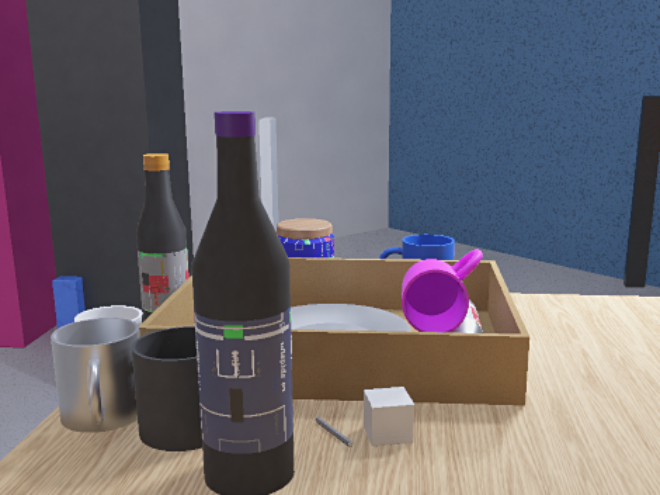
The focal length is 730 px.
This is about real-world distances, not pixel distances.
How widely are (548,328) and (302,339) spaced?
38.5 cm

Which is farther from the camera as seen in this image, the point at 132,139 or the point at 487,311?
the point at 132,139

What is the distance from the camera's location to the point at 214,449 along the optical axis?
582 mm

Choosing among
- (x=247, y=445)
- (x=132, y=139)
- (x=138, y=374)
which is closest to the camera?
(x=247, y=445)

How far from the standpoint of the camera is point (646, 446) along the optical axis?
65.1cm

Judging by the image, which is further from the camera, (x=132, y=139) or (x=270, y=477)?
(x=132, y=139)

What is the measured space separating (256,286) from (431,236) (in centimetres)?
58.9

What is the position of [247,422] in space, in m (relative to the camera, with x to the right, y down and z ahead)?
(-0.064, 0.136, 0.568)

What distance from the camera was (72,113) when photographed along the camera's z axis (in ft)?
7.036

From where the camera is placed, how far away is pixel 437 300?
86.4 cm

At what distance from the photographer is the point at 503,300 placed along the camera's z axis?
86.3 cm

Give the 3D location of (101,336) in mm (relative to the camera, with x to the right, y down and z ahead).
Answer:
(-233, 91, 756)

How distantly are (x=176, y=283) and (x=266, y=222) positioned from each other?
1.272 feet

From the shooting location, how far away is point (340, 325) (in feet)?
3.147

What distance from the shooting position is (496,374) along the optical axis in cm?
73.2

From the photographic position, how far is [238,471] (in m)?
0.578

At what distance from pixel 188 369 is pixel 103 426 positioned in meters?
0.123
